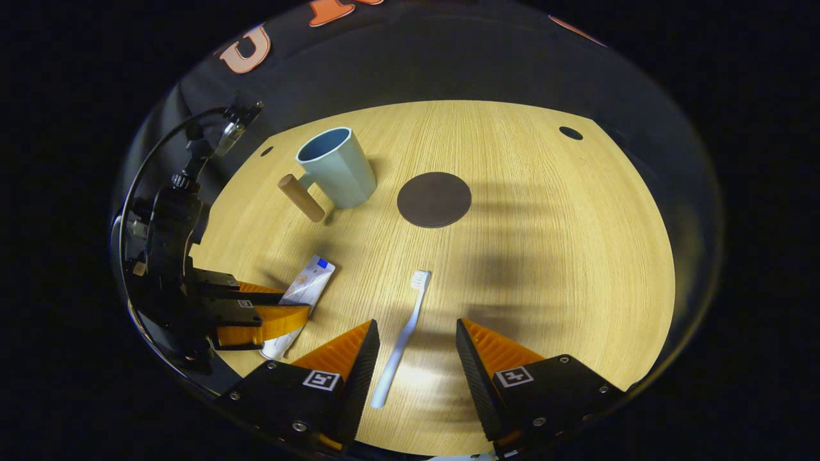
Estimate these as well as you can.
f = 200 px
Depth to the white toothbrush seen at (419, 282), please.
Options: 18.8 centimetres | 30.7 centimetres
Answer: 18.8 centimetres
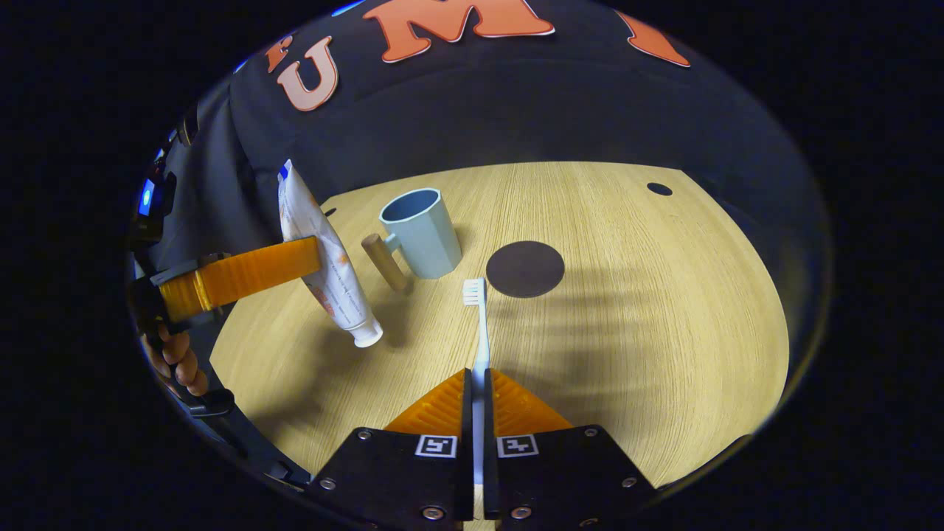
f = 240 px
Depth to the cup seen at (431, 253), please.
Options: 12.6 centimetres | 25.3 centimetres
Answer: 25.3 centimetres
